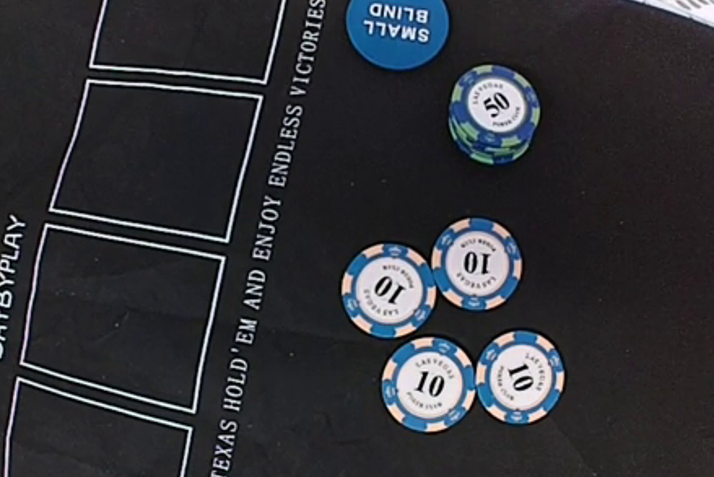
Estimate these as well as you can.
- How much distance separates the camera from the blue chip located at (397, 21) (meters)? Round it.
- 0.24m
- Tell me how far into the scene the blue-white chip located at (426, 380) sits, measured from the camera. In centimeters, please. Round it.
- 23cm
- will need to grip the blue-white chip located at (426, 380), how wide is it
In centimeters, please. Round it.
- 4cm
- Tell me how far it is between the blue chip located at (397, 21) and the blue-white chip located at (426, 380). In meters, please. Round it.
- 0.16m
